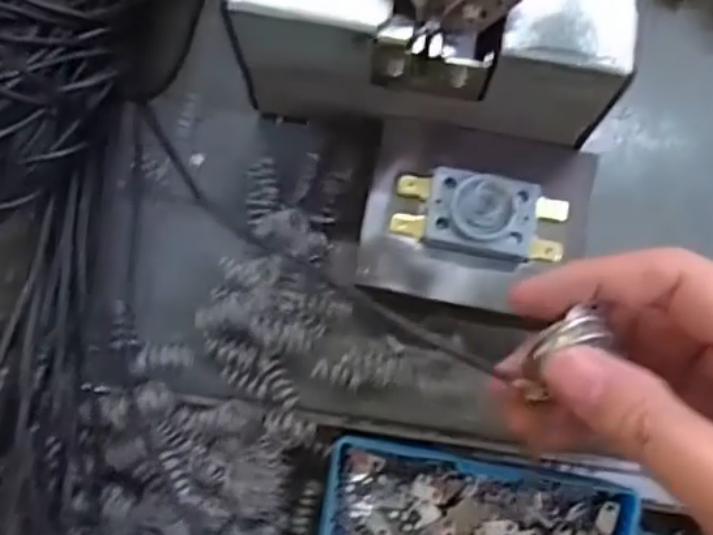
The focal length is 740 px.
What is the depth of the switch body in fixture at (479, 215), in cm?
26.3
